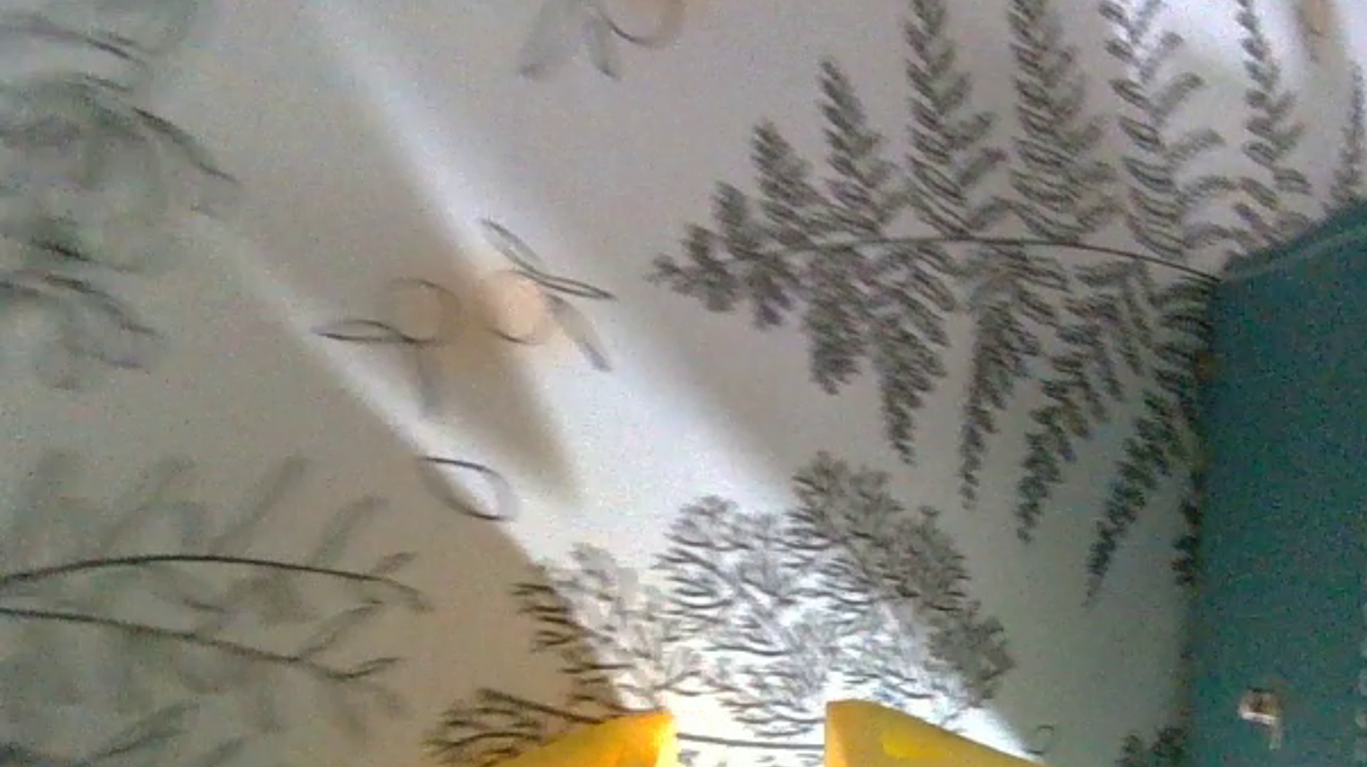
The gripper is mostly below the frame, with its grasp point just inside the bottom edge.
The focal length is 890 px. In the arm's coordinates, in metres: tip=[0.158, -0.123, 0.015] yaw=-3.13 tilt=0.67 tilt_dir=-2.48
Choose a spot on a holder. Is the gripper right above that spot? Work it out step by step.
Holder: pixel (1340, 561)
Going straight down, the gripper lands at: (721, 729)
Gap right in the image ≈ 0.064 m
Gap up in the image ≈ 0.017 m
Image right, in the arm's axes = (cos(yaw), sin(yaw)) = (cos(-3.13), sin(-3.13)) = (-1.000, -0.012)
Image up, in the arm's axes = (-sin(yaw), cos(yaw)) = (0.012, -1.000)
Move = gap right * image right + gap up * image up = 0.064 * (-1.000, -0.012) + 0.017 * (0.012, -1.000) = (-0.064, -0.018) m
New position = tip + move = (0.158, -0.123) + (-0.064, -0.018) = (0.094, -0.141) m
Length of the move = sqrt((-0.064)^2 + (-0.018)^2) = 0.066 m
Lined up (within 0.02 m)? 0.066 >= 0.02, so no
